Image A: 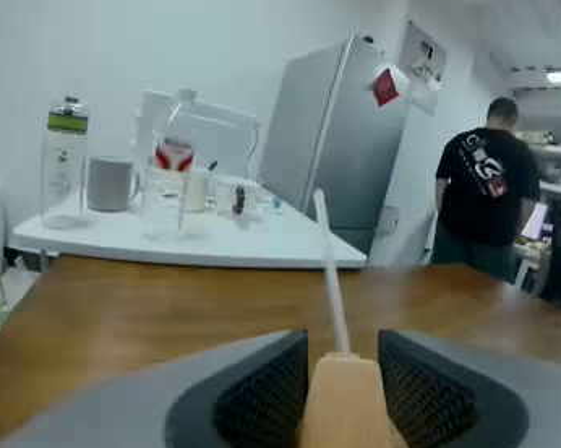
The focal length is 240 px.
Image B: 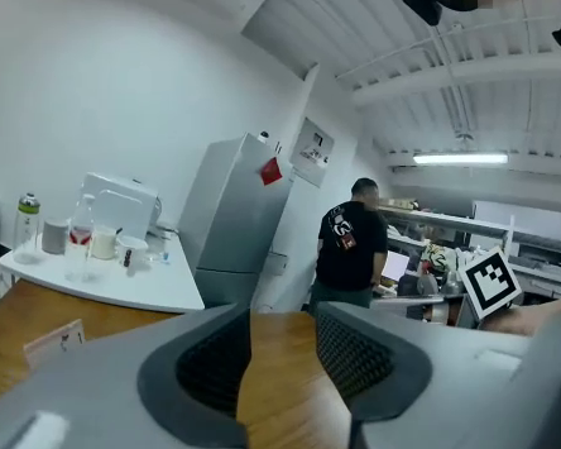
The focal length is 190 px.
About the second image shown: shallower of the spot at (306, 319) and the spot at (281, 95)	spot at (306, 319)
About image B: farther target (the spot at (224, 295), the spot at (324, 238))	spot at (324, 238)
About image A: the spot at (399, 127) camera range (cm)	115
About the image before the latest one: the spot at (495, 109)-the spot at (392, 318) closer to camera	spot at (392, 318)
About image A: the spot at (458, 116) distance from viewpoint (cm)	174
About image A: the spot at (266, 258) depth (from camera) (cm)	42
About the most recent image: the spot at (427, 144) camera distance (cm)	241
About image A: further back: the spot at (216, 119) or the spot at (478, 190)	spot at (478, 190)
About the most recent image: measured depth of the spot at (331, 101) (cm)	198
